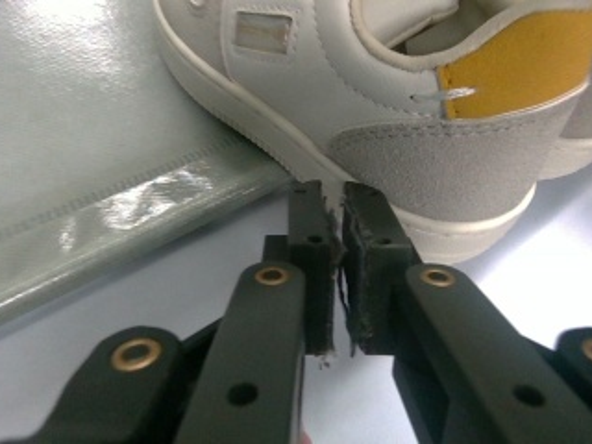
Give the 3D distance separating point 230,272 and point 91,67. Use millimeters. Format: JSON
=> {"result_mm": 97}
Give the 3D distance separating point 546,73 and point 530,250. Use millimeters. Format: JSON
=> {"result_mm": 97}
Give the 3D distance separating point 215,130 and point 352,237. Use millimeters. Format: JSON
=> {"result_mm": 85}
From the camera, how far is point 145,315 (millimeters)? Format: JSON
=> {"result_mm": 118}
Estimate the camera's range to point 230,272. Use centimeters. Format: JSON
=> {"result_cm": 12.9}
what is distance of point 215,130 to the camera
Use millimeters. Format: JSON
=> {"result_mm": 151}
